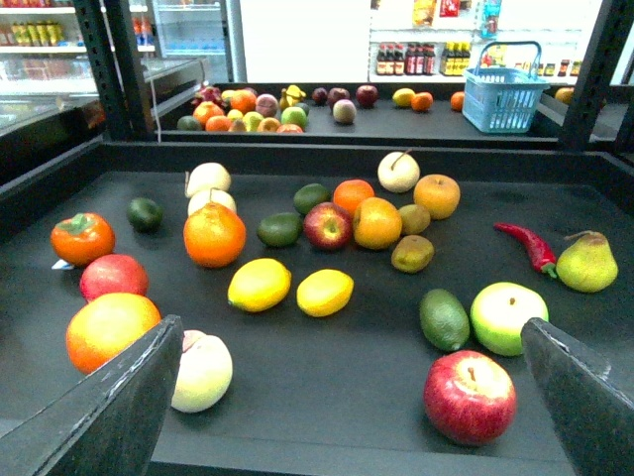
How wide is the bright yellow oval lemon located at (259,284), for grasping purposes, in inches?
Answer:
3.5 inches.
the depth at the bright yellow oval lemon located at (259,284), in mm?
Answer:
532 millimeters.
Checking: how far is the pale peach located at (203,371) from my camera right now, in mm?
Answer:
390 millimeters.
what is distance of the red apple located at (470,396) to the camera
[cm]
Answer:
34.9 centimeters.
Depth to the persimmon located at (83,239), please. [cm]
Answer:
61.7 centimeters.
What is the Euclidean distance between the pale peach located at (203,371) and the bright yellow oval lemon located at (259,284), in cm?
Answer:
16.3 centimeters.
